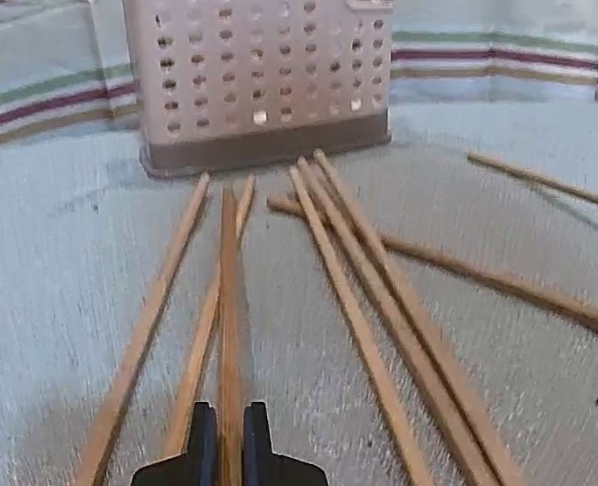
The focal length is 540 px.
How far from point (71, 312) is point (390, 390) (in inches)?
5.46

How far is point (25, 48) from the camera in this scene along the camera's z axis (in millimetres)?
462

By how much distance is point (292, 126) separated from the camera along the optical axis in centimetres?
36.5

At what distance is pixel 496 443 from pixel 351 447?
4.7cm

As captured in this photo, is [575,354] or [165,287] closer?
[575,354]

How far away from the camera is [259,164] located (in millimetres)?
361

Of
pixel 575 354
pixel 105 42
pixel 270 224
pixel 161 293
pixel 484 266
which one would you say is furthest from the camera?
pixel 105 42

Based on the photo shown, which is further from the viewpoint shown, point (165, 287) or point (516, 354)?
point (165, 287)

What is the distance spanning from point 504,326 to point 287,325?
91 mm

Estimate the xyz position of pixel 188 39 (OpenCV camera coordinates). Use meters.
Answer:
(-0.065, -0.127, 0.312)

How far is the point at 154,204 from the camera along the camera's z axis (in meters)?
0.310

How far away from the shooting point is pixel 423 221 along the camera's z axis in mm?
290

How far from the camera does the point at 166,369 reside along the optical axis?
190 millimetres

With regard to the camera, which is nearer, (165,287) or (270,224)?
(165,287)

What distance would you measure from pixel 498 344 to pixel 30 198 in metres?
0.290

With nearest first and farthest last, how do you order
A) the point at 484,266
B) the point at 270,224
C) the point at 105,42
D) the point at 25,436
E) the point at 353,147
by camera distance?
1. the point at 25,436
2. the point at 484,266
3. the point at 270,224
4. the point at 353,147
5. the point at 105,42

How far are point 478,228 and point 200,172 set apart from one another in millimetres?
180

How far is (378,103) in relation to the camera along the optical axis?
0.395 m

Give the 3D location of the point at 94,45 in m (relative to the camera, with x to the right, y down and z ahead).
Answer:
(-0.196, -0.199, 0.480)

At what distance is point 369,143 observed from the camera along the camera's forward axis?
1.296 ft

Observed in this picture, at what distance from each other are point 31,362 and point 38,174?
209mm

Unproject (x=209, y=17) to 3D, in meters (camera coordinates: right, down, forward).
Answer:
(-0.051, -0.140, 0.309)

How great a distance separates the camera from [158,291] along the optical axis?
233mm
